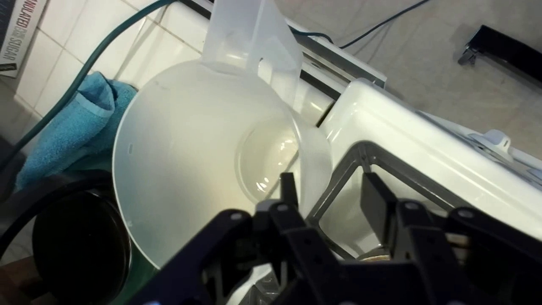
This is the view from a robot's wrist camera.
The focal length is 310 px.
Query: So how far is the blue cloth near x=69, y=131 from the translucent jug near x=186, y=160 in millimeters? Roughly is fine. Number only.
Result: 205
Query: So how far is the sugar box near x=20, y=39 from pixel x=328, y=280 in millimeters? Roughly is fine. Number only.
Result: 622
Query: So how far is pixel x=517, y=13 from the dark stove grate near x=406, y=173 in millimeters? Roughly is fine. Number only.
Result: 1143
Query: So how far is pixel x=160, y=216 from pixel x=410, y=177 in millimeters? Roughly is fine. Number only.
Result: 253
